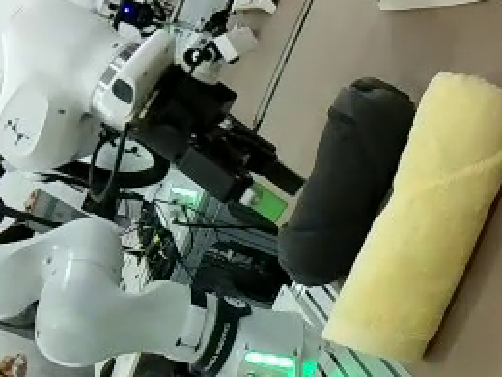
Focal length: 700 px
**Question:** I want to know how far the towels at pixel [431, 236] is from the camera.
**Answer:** Roughly 0.485 metres

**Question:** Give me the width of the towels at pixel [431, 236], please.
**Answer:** Roughly 0.074 metres

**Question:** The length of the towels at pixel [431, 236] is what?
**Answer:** Roughly 0.214 metres

